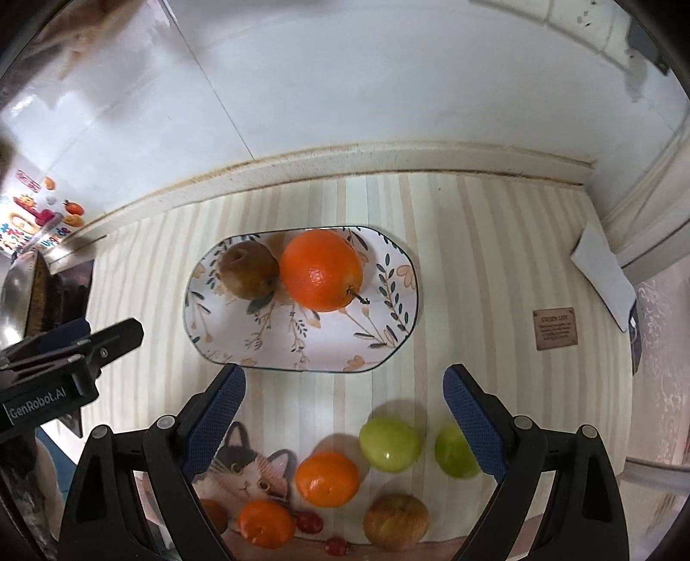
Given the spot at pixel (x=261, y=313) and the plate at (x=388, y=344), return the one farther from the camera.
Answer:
the spot at pixel (x=261, y=313)
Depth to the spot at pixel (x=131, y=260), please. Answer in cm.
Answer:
37.8 cm
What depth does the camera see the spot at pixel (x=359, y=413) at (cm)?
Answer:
26.1 cm
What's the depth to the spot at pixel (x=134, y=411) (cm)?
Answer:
29.4 cm
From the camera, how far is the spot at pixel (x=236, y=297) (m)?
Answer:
0.312 m
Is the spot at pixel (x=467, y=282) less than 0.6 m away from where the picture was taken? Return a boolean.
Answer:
true
